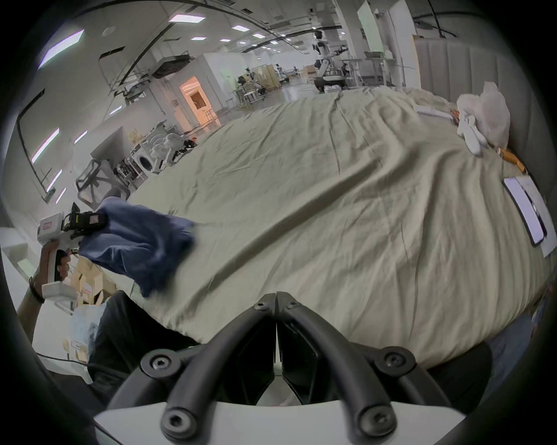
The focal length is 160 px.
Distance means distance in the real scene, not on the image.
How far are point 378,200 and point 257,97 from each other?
5.930 metres

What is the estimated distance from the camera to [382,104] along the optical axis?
0.424 metres

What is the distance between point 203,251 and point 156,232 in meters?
0.114

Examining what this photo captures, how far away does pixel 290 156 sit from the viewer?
35.0 cm

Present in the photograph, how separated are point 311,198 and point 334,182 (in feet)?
0.156

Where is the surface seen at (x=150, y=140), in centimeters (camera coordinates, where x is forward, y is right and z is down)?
(190.6, -205.1, -132.2)

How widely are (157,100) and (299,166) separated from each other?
27.998 feet

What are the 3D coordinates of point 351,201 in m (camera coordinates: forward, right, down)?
(0.221, 0.104, -0.031)

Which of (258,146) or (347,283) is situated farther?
(258,146)

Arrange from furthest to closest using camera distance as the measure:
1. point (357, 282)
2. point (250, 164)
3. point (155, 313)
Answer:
1. point (250, 164)
2. point (155, 313)
3. point (357, 282)

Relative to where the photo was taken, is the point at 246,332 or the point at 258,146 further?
the point at 258,146

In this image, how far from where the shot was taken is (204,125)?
5.302 metres

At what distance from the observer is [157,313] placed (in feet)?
0.699

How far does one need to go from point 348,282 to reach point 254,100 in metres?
5.956

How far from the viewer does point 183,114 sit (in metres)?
5.521

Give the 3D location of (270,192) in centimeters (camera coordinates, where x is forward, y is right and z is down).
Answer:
(29.1, -1.4, -5.5)

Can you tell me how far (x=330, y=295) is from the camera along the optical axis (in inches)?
6.17

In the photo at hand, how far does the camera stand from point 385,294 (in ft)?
0.445

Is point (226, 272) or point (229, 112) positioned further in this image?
point (229, 112)

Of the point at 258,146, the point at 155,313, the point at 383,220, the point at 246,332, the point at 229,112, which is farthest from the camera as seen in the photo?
the point at 229,112

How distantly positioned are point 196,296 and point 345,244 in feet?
0.709

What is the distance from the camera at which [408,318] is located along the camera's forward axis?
0.110 metres

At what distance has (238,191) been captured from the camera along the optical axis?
329 mm
